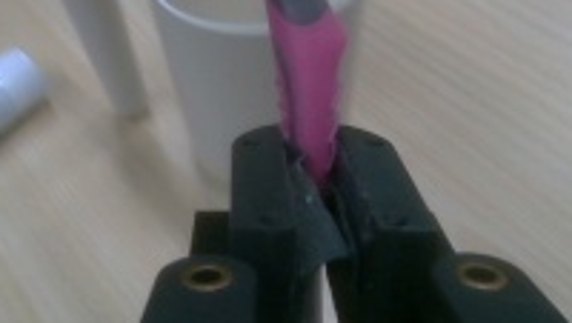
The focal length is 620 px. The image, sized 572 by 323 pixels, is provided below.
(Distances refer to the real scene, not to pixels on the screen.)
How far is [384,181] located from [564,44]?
0.259 metres

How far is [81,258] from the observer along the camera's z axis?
25.0cm

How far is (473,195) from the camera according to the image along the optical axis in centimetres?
26.2

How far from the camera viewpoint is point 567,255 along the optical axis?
246 mm

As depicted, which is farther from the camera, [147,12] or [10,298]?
[147,12]

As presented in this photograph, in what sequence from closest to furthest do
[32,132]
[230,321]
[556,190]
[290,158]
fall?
[230,321] < [290,158] < [556,190] < [32,132]

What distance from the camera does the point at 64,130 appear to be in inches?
11.28

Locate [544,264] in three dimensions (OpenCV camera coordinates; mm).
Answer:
(98, 39, 244)

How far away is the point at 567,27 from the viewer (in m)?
0.314

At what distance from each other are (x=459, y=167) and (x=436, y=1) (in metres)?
0.103

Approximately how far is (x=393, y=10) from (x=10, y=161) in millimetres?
203

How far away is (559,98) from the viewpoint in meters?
0.289

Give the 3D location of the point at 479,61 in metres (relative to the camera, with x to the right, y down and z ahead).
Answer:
(0.092, -0.048, 0.303)

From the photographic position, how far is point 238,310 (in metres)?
0.065

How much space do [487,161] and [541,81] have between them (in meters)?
0.055

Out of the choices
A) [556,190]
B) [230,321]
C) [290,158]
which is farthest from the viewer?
[556,190]

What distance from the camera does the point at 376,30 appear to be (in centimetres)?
31.6

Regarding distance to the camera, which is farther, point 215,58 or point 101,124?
point 101,124

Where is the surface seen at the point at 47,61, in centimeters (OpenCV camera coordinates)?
(-12.3, -5.2, 31.2)

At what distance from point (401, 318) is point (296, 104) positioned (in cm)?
3.4

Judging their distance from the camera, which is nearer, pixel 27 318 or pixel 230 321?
pixel 230 321

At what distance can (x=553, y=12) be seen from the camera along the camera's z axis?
0.319m

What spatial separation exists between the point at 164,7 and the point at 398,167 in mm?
116
